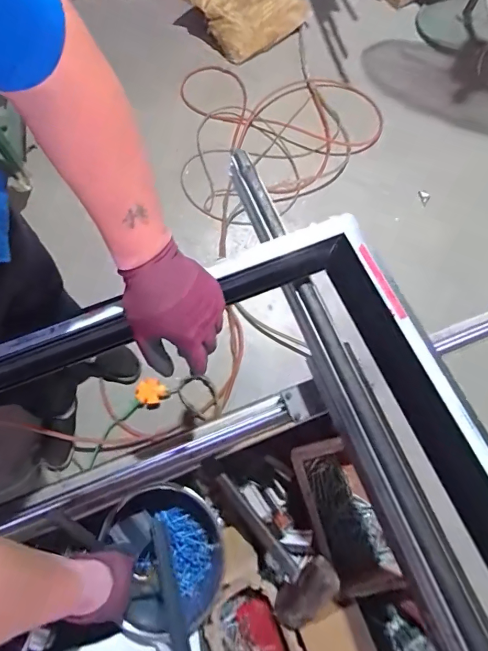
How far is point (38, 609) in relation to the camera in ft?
1.587

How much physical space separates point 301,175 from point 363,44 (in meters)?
0.946

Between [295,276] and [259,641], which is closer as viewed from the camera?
[295,276]

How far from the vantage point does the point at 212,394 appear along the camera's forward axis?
4.762 feet

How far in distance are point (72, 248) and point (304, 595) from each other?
145.7 cm

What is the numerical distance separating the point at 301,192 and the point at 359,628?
1398mm

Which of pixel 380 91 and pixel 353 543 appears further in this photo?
pixel 380 91

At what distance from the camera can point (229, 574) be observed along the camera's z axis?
0.801 m

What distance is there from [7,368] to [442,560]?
0.567 meters

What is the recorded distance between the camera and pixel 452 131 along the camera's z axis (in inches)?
74.40

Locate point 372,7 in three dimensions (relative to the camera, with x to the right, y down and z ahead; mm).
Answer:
(736, -1844, 2107)

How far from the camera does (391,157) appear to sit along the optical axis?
1.840 metres

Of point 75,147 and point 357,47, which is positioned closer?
point 75,147

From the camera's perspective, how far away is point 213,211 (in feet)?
5.381

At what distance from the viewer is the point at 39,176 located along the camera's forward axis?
159.9 centimetres

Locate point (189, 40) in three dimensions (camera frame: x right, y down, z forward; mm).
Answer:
(-291, -1535, 1894)

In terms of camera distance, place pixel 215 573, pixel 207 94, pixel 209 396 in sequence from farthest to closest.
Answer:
pixel 207 94 → pixel 209 396 → pixel 215 573

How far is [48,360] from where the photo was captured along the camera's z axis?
1.768 ft

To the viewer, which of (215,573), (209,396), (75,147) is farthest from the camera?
(209,396)

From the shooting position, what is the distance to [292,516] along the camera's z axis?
2.734 ft

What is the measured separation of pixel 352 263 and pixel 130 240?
291 millimetres

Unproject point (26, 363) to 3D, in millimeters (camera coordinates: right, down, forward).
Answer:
(-293, 44, 526)

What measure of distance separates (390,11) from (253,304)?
1945 mm
